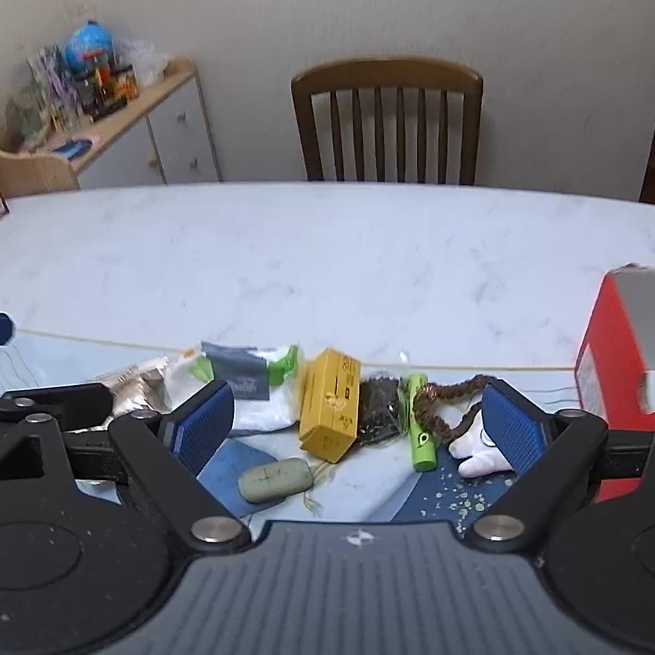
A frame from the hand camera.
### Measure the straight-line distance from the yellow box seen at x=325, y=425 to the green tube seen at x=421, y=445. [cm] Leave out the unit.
6.9

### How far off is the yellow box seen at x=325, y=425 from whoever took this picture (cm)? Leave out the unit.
31.5

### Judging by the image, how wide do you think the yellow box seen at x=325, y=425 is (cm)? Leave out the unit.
4.0

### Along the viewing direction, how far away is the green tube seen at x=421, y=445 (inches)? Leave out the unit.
12.6

